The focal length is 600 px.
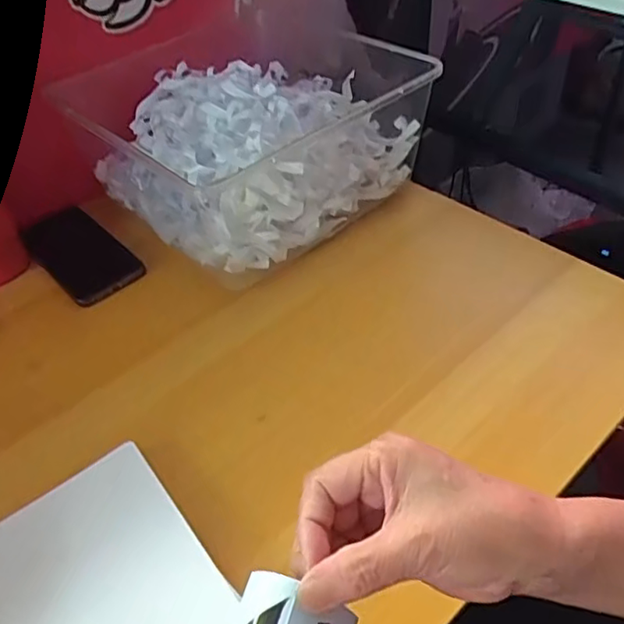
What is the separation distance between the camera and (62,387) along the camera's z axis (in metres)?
0.519

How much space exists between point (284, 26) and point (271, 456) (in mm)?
597

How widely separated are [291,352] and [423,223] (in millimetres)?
209

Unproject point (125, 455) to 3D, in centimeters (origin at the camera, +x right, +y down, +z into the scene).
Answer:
(-13.6, 10.5, 43.6)

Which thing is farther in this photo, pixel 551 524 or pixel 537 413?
pixel 537 413

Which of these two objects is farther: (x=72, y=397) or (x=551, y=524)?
(x=72, y=397)

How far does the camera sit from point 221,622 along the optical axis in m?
0.351

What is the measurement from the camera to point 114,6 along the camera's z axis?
615 mm

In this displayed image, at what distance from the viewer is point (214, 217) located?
567 mm

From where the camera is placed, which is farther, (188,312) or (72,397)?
(188,312)

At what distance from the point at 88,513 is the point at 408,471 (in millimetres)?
236

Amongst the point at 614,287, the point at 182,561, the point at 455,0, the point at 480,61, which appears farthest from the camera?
the point at 480,61

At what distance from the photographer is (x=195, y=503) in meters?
0.419

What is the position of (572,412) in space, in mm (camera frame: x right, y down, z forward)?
(208, 80, 476)

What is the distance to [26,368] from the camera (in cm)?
53.5

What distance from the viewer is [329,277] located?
22.48 inches

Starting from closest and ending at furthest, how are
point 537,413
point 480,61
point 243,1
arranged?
1. point 537,413
2. point 243,1
3. point 480,61

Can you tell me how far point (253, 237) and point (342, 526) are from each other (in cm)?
34.0

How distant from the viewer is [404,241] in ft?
1.977

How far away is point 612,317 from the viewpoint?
52.2cm

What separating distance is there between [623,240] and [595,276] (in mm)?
203

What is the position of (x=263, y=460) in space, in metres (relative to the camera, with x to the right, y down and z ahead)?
(-0.036, 0.111, 0.447)

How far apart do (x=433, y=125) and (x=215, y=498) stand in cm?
67.7
